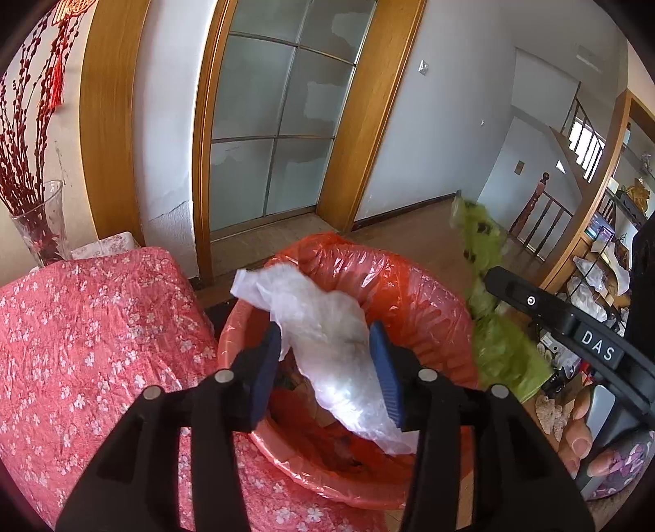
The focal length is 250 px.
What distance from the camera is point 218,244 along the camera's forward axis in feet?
4.247

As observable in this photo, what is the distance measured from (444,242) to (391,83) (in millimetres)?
1432

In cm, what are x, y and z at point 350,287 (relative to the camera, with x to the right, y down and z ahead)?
(3.3, 2.6, 33.0)

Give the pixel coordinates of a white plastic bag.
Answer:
[324, 323]

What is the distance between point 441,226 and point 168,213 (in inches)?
89.86

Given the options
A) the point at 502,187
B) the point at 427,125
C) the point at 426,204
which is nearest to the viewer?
the point at 427,125

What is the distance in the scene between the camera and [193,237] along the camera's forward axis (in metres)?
0.856

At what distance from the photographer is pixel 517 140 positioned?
3.323 m

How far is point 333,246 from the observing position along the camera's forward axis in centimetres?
29.9

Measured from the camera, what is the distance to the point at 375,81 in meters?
1.086

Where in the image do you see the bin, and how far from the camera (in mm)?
[409, 287], 318 mm

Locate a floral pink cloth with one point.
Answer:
(102,327)

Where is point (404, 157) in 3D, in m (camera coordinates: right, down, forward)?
(0.561, -0.781, 1.607)

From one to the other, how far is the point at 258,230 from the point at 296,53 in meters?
1.035

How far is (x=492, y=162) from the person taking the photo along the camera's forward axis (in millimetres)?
3842

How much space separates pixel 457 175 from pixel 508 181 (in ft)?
7.230

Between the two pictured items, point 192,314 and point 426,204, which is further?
point 426,204

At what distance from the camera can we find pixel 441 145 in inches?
74.70

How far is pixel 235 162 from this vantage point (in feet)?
3.652

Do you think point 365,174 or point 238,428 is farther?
point 365,174
